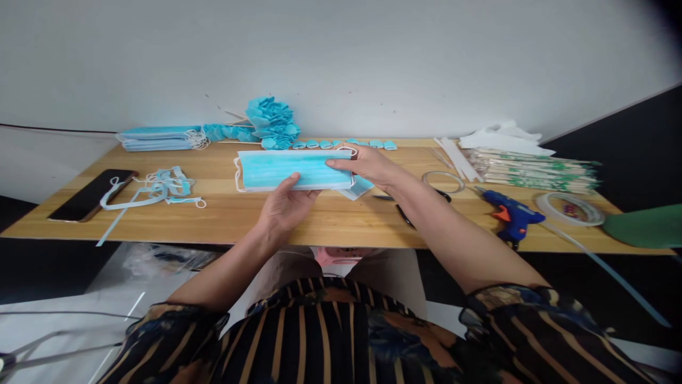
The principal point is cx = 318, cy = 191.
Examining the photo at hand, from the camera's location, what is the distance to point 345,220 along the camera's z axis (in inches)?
12.69

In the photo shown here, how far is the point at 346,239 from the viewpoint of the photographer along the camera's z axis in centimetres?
30.1

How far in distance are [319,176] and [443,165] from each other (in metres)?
0.345

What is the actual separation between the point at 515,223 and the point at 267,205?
1.426 feet

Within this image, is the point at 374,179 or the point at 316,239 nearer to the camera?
the point at 374,179

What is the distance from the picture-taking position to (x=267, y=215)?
9.70 inches

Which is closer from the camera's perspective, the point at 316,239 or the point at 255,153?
the point at 255,153

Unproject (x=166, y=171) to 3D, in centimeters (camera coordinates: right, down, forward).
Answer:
(-36.3, -6.3, 40.0)

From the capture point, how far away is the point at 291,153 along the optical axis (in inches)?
10.21

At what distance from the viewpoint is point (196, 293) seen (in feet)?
0.739

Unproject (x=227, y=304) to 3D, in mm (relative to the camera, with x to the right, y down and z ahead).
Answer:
(-134, 223, 247)

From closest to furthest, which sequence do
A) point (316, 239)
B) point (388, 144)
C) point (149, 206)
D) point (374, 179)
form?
point (374, 179) → point (316, 239) → point (149, 206) → point (388, 144)

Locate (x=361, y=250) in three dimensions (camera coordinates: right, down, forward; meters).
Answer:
(0.182, 0.333, 0.710)

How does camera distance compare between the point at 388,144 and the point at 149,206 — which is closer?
the point at 149,206

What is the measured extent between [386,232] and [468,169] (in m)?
0.304

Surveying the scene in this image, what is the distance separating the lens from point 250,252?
0.779 feet

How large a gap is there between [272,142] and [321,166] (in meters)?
0.218

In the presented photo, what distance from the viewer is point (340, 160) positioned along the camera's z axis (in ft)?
0.823

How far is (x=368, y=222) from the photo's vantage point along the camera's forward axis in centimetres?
32.0

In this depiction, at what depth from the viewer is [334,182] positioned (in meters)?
0.276

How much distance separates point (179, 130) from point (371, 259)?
74.1 centimetres

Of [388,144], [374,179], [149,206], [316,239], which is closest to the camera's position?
[374,179]

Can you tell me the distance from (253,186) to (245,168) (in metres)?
0.037
